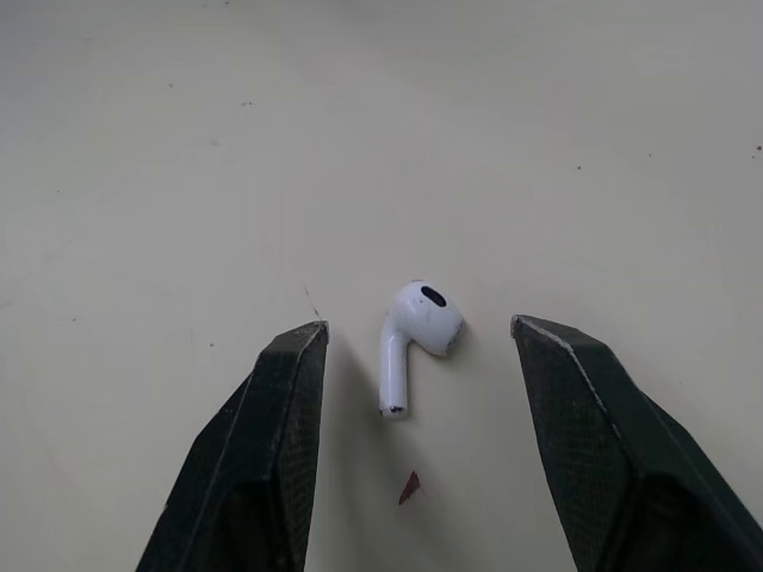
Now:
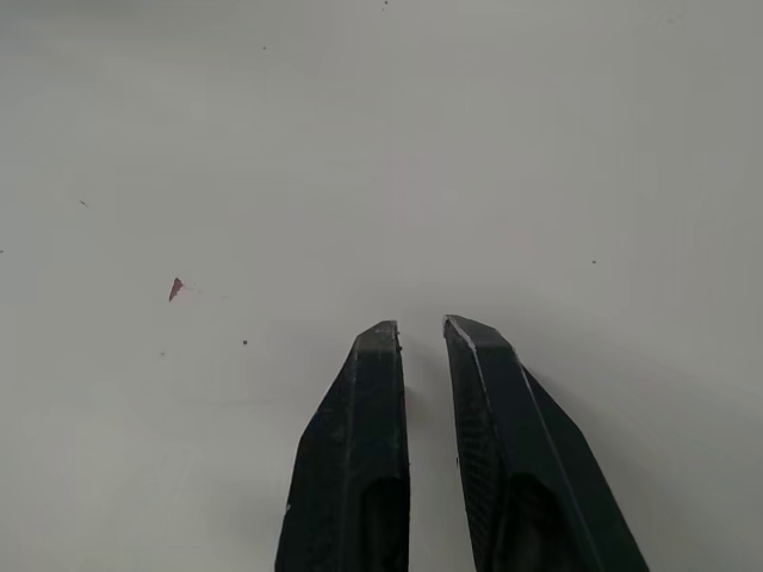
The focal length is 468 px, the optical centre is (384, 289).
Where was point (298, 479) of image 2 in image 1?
on the gripper
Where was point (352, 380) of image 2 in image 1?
on the gripper
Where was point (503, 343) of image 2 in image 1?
on the gripper
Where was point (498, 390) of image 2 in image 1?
on the gripper
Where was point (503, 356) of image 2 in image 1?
on the gripper
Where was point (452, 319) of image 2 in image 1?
on the gripper
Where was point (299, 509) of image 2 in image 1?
on the gripper
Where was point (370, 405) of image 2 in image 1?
on the gripper
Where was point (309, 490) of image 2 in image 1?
on the gripper
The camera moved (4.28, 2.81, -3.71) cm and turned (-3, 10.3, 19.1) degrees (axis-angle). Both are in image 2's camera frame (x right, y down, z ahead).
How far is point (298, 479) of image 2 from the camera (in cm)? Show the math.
In image 1: it moves with the camera, so can't triangulate
Estimated depth ≈ 6.2 cm
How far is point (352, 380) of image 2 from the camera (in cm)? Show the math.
In image 1: it moves with the camera, so can't triangulate
Estimated depth ≈ 7.3 cm
